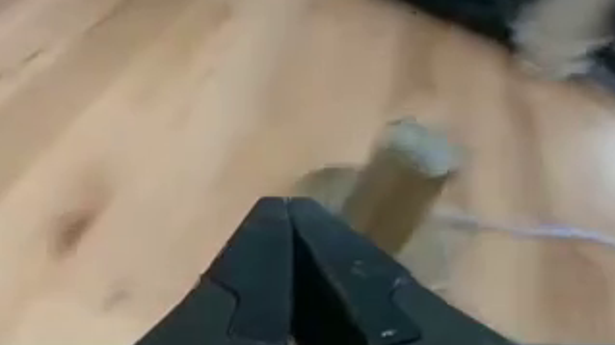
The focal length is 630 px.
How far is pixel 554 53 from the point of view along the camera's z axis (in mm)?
281

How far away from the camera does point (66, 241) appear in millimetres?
307

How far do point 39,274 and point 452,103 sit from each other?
0.366m

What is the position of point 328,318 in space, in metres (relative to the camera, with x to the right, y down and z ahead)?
(0.002, 0.018, 0.079)

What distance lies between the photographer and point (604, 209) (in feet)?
1.630

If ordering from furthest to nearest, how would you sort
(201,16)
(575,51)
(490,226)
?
(201,16)
(490,226)
(575,51)

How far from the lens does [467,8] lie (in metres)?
0.647

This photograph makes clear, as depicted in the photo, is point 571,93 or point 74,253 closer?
point 74,253

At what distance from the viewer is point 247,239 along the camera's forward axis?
85 mm

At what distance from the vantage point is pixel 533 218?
1.497ft

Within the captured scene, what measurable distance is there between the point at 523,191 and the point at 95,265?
0.314 meters

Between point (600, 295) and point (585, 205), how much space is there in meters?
0.092

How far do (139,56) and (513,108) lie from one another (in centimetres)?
32.9

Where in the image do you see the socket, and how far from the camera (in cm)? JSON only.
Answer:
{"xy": [405, 178], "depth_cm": 31.7}

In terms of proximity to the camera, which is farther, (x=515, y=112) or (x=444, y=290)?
(x=515, y=112)

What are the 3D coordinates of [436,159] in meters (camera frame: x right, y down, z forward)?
(0.062, -0.007, 0.316)

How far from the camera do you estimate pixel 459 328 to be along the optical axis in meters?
0.066

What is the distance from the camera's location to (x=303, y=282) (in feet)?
0.286
